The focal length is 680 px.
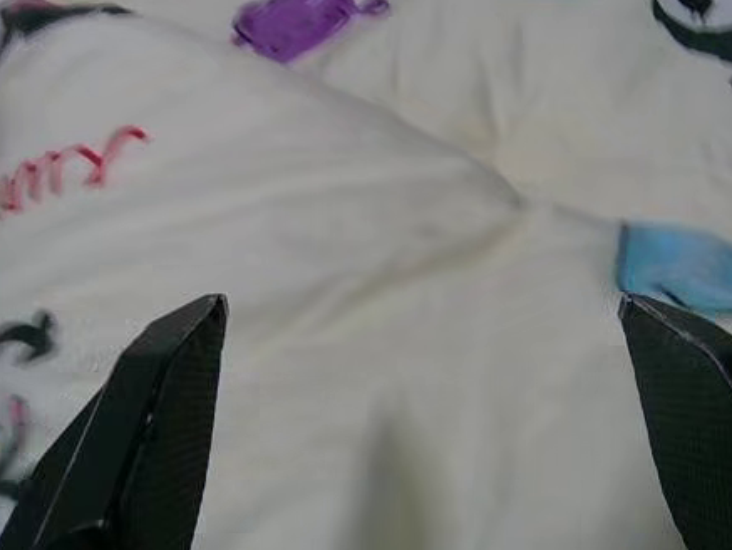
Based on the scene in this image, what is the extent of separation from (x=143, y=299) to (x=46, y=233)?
0.261 ft

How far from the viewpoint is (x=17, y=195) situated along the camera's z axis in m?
0.311

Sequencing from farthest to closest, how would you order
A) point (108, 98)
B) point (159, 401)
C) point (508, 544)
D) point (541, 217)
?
point (108, 98) > point (541, 217) > point (508, 544) > point (159, 401)

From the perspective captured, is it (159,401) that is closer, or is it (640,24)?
(159,401)

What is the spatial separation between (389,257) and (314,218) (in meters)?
0.033

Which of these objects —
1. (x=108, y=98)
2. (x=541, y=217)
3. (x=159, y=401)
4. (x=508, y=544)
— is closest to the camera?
(x=159, y=401)

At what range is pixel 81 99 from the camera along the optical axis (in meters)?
0.323

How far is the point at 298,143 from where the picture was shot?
258 mm

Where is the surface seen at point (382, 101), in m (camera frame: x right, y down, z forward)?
(0.009, -0.097, 0.373)

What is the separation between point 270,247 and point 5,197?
0.171 metres

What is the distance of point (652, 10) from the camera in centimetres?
34.8

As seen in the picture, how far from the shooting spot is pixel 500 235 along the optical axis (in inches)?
8.34

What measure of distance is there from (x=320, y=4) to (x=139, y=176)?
9.26 inches

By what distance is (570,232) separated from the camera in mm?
209

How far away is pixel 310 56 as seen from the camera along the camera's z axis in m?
0.416

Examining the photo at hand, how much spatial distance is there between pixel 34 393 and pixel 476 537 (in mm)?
154

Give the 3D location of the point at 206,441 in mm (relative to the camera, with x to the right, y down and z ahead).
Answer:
(-23, 24, 99)

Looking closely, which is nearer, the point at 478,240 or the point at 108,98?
the point at 478,240

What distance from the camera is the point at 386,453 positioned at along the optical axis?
17.8 cm

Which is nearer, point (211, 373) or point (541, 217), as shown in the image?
point (211, 373)

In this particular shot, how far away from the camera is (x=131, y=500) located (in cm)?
7.2

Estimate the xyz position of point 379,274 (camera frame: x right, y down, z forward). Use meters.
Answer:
(0.004, -0.001, 0.210)

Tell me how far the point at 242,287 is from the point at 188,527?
0.136m
